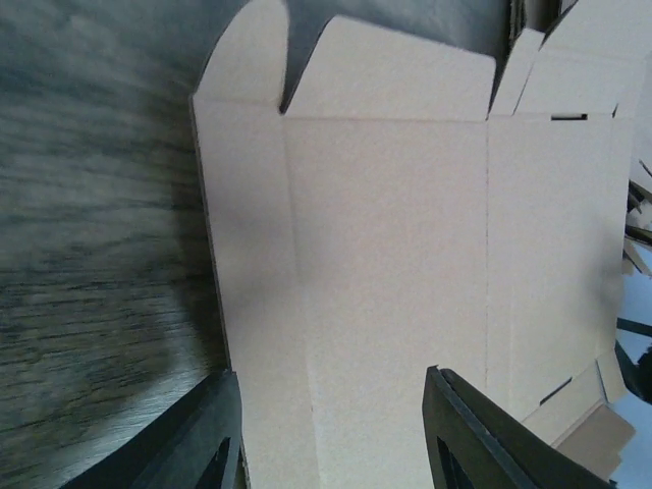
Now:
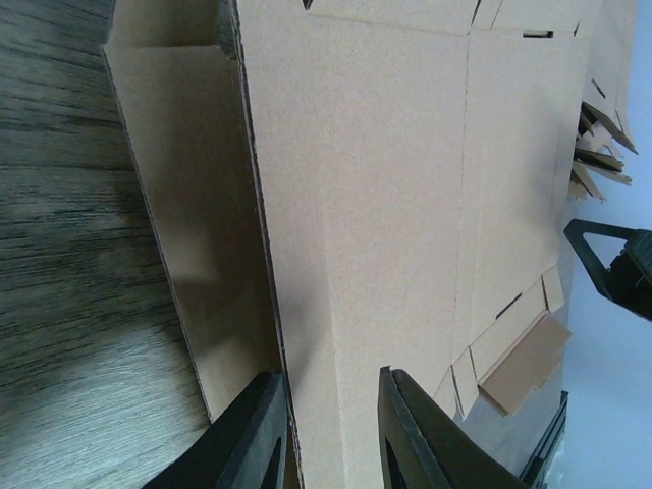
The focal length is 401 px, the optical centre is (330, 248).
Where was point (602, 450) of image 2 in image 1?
out of view
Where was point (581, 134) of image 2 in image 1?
[628, 212]
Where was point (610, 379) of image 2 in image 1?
out of view
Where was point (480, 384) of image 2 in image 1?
hidden
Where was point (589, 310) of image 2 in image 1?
hidden
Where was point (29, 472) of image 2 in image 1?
out of view
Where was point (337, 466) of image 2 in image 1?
out of view
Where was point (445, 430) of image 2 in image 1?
on the gripper
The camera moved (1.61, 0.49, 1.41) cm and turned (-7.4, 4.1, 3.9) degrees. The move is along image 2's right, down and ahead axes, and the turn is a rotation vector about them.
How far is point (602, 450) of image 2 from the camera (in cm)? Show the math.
In image 1: out of view, so can't triangulate
Depth by eye: about 66.7 cm
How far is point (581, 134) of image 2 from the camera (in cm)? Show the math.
In image 1: (628, 212)
Lens distortion: small
With the camera's turn undone = (628, 212) rotated by (7.4, -4.1, -3.9) degrees = (587, 143)
Shift in y = 143 - 134 = 9 px, too small to triangulate
Depth by eye: about 44.0 cm
